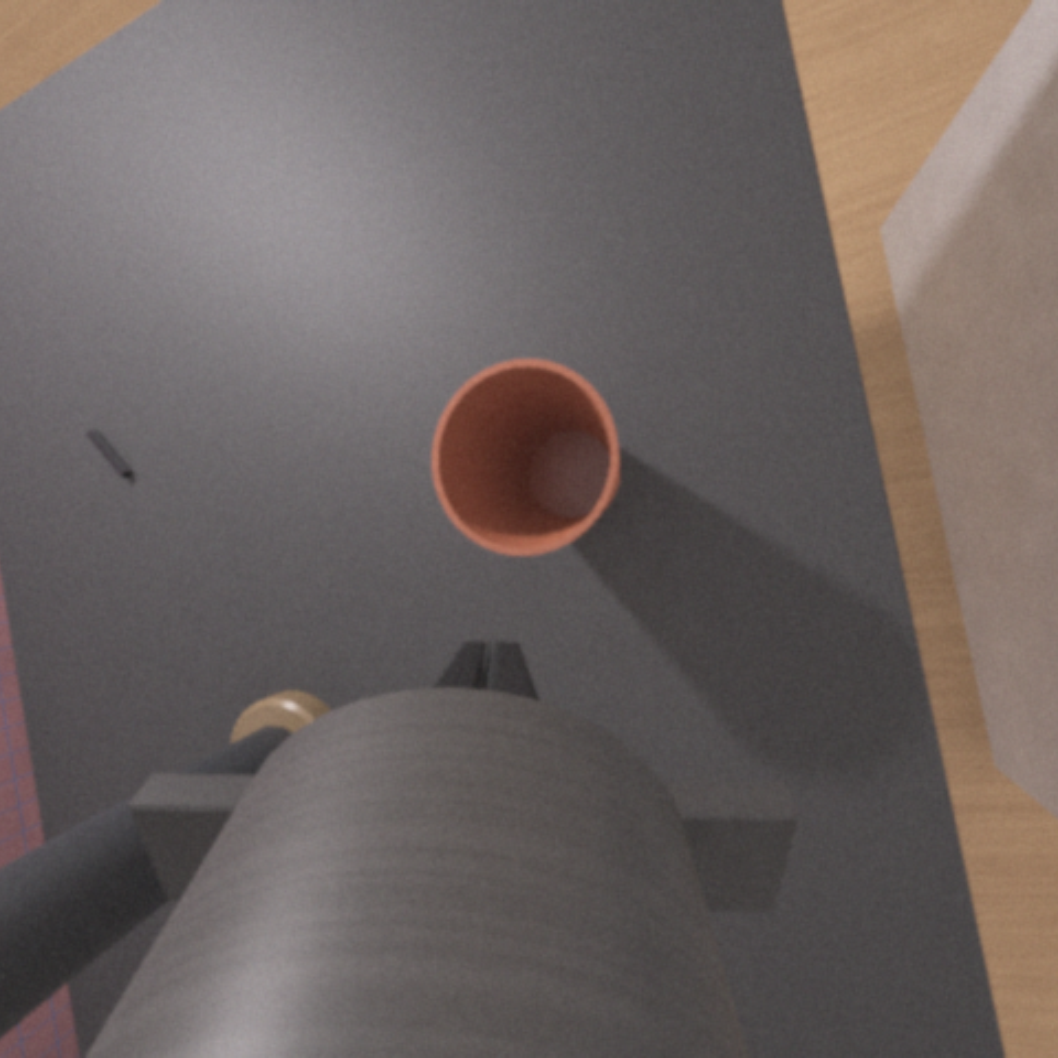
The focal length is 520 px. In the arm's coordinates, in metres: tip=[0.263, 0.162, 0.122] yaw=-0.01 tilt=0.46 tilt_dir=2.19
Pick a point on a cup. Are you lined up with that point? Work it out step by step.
Cup: at (525, 457)
Going straight down, the gripper lands at: (612, 566)
Offset right in the image ~ -0.051 m
Offset up in the image ~ 0.063 m
Image right, in the arm's axes = (cos(yaw), sin(yaw)) = (cos(-0.01), sin(-0.01)) = (1.000, -0.010)
Image up, in the arm's axes = (-sin(yaw), cos(yaw)) = (0.010, 1.000)
Move = offset right * image right + offset up * image up = -0.051 * (1.000, -0.010) + 0.063 * (0.010, 1.000) = (-0.050, 0.064) m
Goal = tip + move = (0.263, 0.162) + (-0.050, 0.064) = (0.213, 0.226) m
Distance to move = sqrt((-0.050)**2 + 0.064**2) = 0.081 m
Lined up (within 0.02 m)? 0.081 >= 0.02, so no
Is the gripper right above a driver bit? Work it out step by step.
Driver bit: at (109, 455)
Going straight down, the gripper lands at: (612, 566)
Offset right in the image ~ -0.401 m
Offset up in the image ~ 0.074 m
Image right, in the arm's axes = (cos(yaw), sin(yaw)) = (cos(-0.01), sin(-0.01)) = (1.000, -0.010)
Image up, in the arm's axes = (-sin(yaw), cos(yaw)) = (0.010, 1.000)
Move = offset right * image right + offset up * image up = -0.401 * (1.000, -0.010) + 0.074 * (0.010, 1.000) = (-0.400, 0.078) m
Goal = tip + move = (0.263, 0.162) + (-0.400, 0.078) = (-0.137, 0.240) m
Distance to move = sqrt((-0.400)**2 + 0.078**2) = 0.408 m
Lined up (within 0.02 m)? 0.408 >= 0.02, so no
